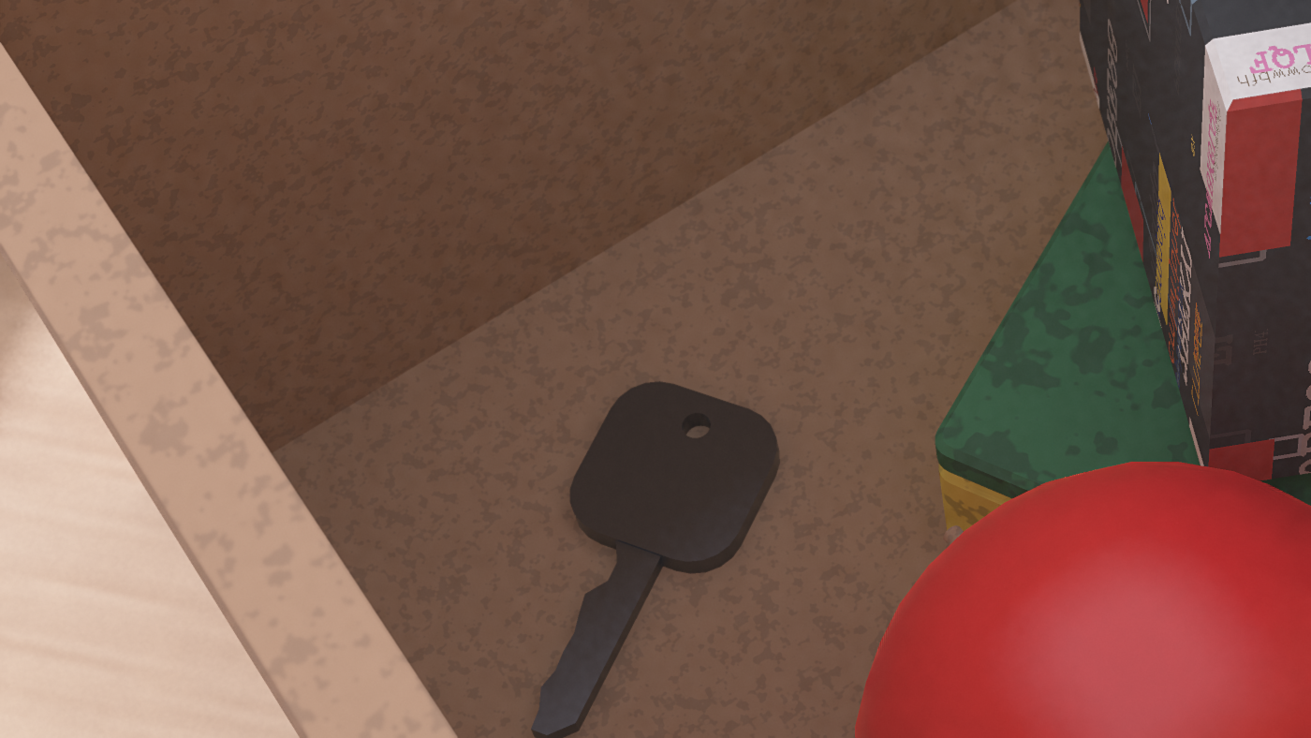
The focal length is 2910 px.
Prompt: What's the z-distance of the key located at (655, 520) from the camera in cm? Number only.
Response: 39.6

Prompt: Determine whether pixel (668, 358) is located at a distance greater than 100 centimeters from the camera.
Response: no

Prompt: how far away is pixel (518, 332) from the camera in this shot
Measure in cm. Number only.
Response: 41.9

